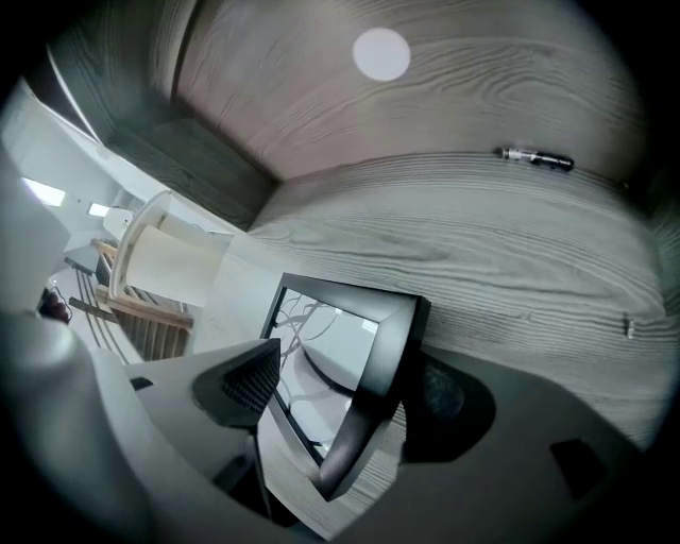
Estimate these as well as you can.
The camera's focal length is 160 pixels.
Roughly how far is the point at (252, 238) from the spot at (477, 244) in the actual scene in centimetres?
Somewhere around 34.5 centimeters.
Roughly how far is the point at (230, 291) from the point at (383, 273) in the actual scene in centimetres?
Estimated: 28.4 centimeters.
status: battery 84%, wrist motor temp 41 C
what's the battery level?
The battery is at 84%.
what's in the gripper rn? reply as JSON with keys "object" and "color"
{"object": "picture frame", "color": "black"}
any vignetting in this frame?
Yes, the corners go dark to black around a roughly circular fisheye view.
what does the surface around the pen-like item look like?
It's greyish wood with a visible wavy grain.
